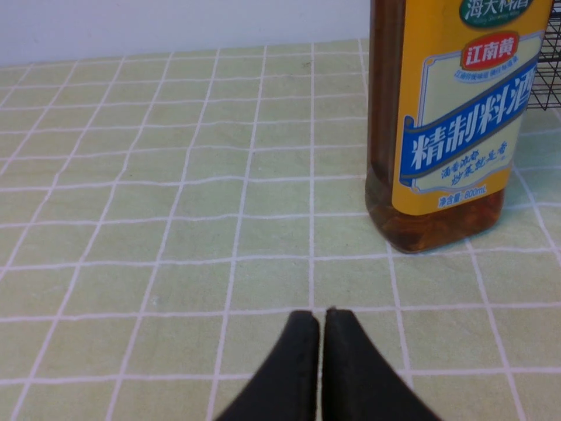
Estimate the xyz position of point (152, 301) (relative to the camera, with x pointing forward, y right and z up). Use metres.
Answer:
(0.304, -0.072, -0.052)

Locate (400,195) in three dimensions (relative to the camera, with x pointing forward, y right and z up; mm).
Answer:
(289, 66, 9)

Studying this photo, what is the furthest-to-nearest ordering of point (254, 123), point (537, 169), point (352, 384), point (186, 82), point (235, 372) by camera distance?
1. point (186, 82)
2. point (254, 123)
3. point (537, 169)
4. point (235, 372)
5. point (352, 384)

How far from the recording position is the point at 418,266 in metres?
0.309

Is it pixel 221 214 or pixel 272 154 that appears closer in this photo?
pixel 221 214

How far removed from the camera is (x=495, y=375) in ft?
0.827

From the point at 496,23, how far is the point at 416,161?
0.075 meters

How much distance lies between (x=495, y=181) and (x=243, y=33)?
337mm

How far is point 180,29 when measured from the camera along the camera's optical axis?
0.539 m

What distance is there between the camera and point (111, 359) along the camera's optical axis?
0.277 meters

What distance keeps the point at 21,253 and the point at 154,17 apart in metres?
0.290

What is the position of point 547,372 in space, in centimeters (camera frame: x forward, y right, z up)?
(25.1, 13.0, -7.9)

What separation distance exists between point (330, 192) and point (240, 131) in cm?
10.7

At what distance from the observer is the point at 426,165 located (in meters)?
0.271

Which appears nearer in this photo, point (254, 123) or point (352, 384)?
point (352, 384)

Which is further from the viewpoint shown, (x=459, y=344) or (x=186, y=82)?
(x=186, y=82)

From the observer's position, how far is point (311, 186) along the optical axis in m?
0.374

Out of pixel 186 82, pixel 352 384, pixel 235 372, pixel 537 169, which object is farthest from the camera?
pixel 186 82

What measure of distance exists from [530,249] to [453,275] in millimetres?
53

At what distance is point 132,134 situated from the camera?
44.0 cm

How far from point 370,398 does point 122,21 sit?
1.741ft

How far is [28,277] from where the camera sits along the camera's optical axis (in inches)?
12.80

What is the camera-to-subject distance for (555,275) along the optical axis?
0.295m
